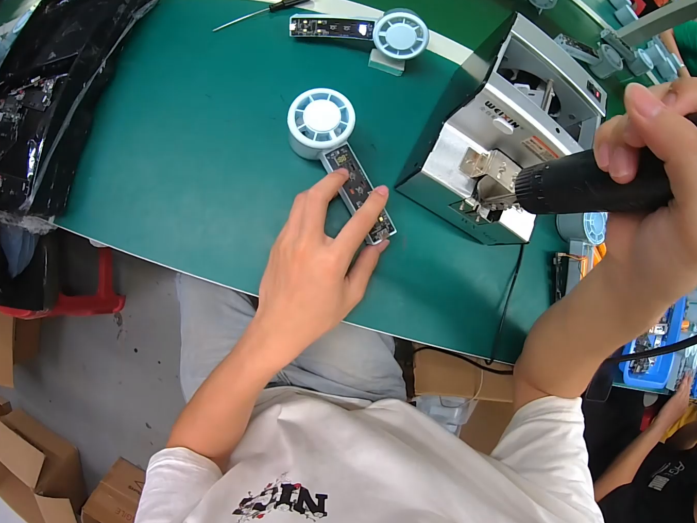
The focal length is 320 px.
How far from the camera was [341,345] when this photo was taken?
1.442 ft

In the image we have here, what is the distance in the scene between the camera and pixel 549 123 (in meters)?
0.192

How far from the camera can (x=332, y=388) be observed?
1.476 ft

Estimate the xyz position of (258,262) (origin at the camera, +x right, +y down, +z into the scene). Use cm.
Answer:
(-8.8, 0.0, 29.9)

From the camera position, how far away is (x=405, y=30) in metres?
0.266

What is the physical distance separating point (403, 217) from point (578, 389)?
0.259m

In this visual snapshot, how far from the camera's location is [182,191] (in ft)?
0.955

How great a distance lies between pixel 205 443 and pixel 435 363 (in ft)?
2.133

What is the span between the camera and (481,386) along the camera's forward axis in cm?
76.5

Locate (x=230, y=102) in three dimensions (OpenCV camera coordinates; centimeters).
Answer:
(-13.1, -17.5, 29.9)

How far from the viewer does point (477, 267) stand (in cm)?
34.0

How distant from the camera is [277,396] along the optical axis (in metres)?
0.432

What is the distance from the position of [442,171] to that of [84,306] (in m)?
1.164

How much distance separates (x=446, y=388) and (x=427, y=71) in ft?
2.415

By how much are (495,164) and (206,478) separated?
0.411m

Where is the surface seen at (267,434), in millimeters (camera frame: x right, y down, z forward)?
(-111, 224, 362)

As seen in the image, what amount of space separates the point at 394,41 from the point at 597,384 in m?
0.548

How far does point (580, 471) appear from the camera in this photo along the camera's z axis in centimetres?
18.2
